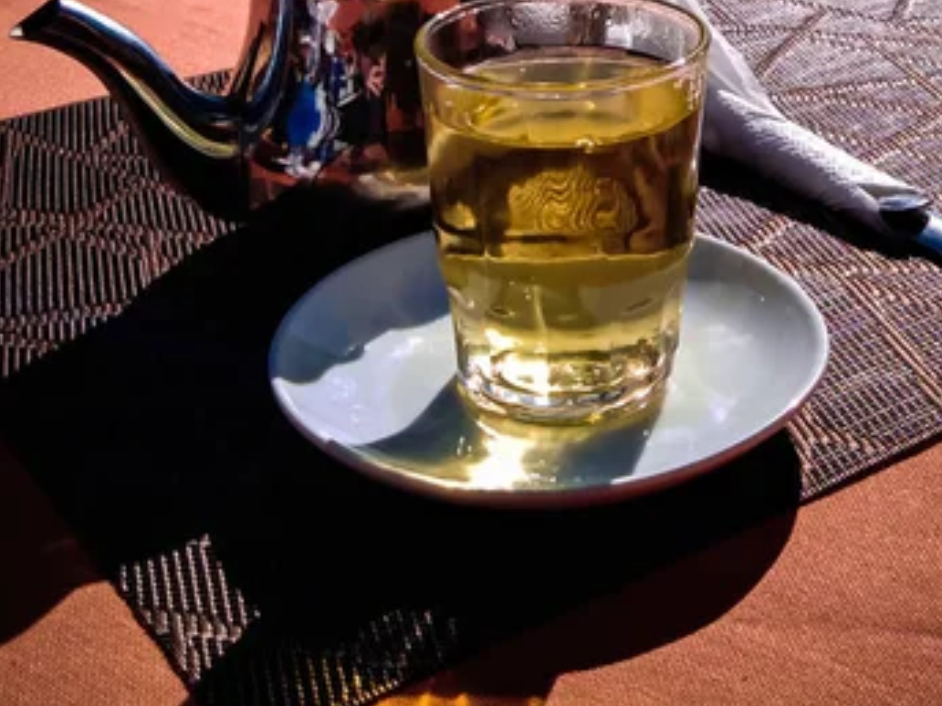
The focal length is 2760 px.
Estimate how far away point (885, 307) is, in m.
0.734
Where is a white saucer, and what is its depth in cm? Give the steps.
Position in the image: (497, 461)
Edge pixels: (272, 384), (820, 373)
Size in the image = √((820 - 272)² + (384 - 373)²) = 548 px
Actual size ≈ 13.4 cm
Distance = focal length · actual size / size in the image = 2760 · 13.4 / 548 = 67.5 cm
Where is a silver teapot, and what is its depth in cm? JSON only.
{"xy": [319, 12], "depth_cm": 76.0}
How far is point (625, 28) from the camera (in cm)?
70.6
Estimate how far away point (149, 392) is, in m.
0.700
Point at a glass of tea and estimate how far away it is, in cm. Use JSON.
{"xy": [565, 192], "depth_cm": 66.0}
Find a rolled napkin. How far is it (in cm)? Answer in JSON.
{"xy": [814, 157], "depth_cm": 79.1}
